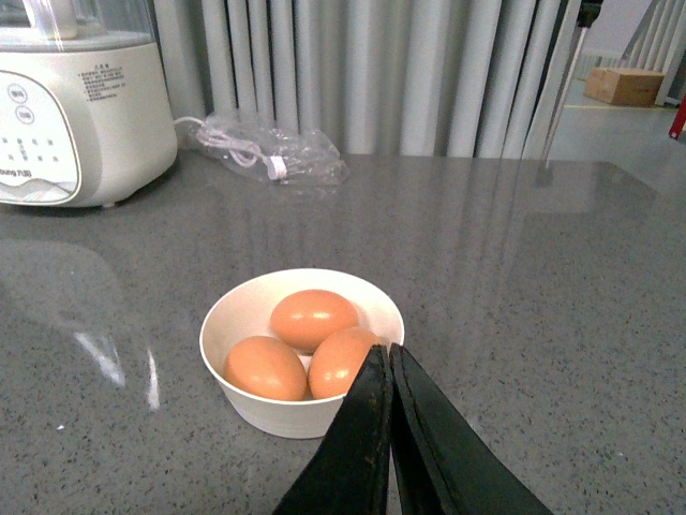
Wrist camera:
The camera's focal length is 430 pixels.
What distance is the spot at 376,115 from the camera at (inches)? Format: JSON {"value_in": 27.0}
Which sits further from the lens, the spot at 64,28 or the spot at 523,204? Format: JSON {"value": "spot at 523,204"}
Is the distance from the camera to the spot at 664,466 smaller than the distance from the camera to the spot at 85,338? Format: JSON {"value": true}
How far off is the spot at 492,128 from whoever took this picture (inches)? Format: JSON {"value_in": 26.7}
